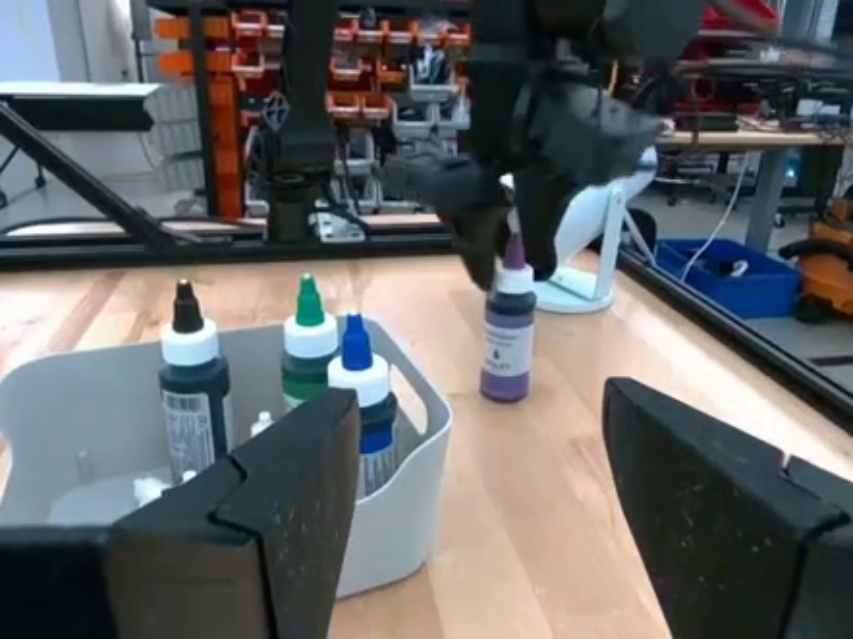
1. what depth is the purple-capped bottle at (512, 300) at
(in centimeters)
Approximately 41.6 centimeters.
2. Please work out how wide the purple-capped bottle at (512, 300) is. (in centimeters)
Close to 3.3 centimeters.
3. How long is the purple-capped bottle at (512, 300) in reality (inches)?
I make the purple-capped bottle at (512, 300) about 4.6 inches.
